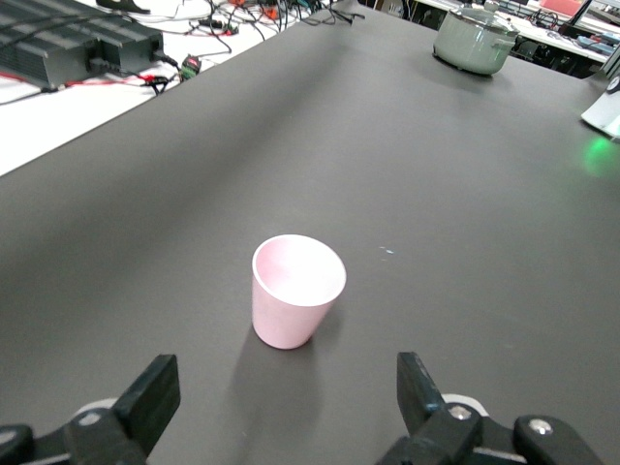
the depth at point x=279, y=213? 47.7 centimetres
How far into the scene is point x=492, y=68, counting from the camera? 121.6 centimetres
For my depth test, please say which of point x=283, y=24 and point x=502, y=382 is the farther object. point x=283, y=24
